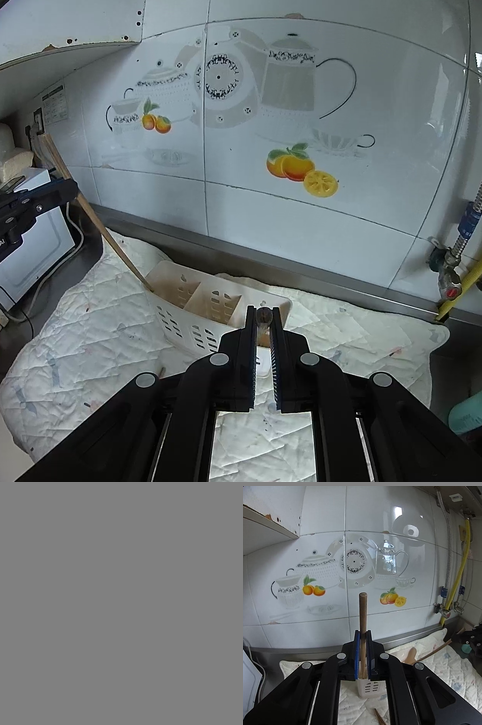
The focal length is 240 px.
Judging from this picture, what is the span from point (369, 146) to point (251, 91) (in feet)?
0.525

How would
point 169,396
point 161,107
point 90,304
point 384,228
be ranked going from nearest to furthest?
point 169,396
point 384,228
point 161,107
point 90,304

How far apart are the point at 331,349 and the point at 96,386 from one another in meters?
0.419

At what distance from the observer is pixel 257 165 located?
1.040 feet

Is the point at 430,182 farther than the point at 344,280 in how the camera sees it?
No

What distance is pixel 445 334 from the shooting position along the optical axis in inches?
11.11

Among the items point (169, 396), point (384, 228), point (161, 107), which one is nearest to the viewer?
point (169, 396)

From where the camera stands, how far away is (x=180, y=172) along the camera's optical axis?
0.379m

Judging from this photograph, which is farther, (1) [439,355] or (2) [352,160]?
(1) [439,355]

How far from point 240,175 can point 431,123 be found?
0.270m

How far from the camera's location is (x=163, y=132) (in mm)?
344

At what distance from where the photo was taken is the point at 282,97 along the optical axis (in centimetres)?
24.9

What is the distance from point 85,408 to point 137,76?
54.8cm

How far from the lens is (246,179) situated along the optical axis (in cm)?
33.7

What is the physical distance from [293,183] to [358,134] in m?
0.111

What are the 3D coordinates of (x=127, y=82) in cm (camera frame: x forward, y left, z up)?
(30.7, 20.0, 27.5)

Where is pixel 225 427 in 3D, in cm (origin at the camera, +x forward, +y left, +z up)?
(26.3, 2.8, -26.6)

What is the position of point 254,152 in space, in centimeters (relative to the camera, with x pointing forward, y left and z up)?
(30.7, -1.7, 12.1)

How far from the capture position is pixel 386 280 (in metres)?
0.329

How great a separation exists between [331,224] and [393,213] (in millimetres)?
91

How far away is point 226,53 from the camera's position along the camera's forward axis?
0.237 m

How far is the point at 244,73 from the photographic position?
247 millimetres

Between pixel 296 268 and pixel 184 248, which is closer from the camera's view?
pixel 296 268
